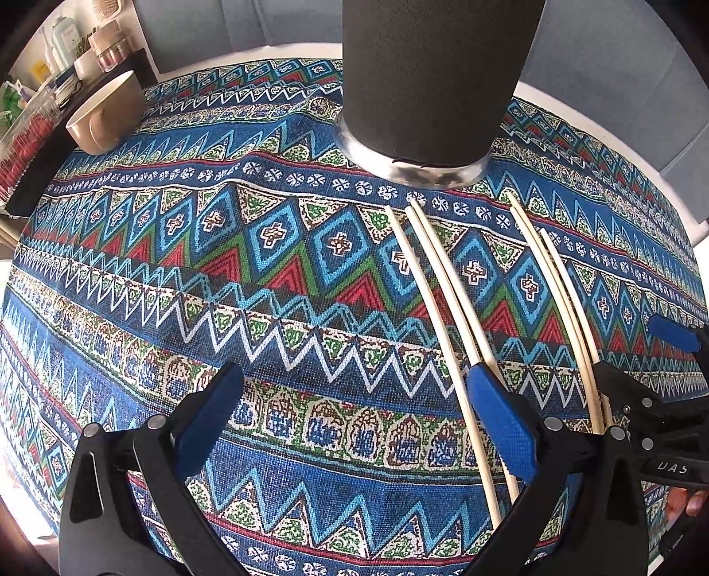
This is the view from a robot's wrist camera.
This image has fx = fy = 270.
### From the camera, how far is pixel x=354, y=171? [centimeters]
16.0 cm.

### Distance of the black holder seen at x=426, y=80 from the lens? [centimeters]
That's 9.7 cm.

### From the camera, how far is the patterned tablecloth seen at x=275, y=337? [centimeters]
It's roughly 12.0 cm from the lens.

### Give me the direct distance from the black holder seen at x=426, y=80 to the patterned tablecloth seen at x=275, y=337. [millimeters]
Approximately 141 mm.

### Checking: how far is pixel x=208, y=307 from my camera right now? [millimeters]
The depth is 125 mm.

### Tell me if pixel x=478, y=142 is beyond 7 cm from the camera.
Yes

